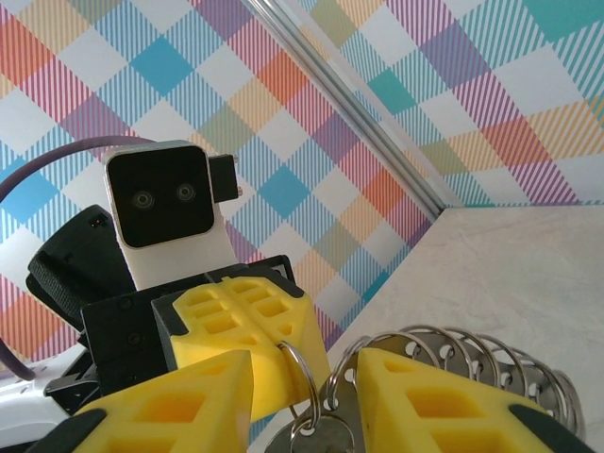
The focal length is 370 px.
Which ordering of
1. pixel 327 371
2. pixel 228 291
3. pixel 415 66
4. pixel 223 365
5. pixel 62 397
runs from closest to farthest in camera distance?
pixel 223 365
pixel 327 371
pixel 228 291
pixel 62 397
pixel 415 66

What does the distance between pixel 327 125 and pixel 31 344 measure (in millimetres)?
730

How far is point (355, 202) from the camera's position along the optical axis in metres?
0.86

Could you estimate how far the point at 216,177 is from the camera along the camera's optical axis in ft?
0.58

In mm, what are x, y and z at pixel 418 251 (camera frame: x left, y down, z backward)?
(-267, 52, -816)

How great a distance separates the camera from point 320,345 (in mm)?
123

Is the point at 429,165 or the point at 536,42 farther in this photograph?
the point at 429,165

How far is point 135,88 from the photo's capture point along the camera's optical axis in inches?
28.19

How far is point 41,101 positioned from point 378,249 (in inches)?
29.63

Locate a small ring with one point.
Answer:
(300,382)

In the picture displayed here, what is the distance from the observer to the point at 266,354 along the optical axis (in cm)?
10.3

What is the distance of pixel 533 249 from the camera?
1.898 feet

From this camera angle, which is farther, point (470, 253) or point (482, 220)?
point (482, 220)

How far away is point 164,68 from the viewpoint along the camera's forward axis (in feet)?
2.40

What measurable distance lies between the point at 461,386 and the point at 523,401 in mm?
10

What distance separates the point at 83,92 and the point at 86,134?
7.9 cm

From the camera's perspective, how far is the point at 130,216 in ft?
0.50

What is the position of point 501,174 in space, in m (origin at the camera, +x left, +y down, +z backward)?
(-0.376, -0.099, -0.680)
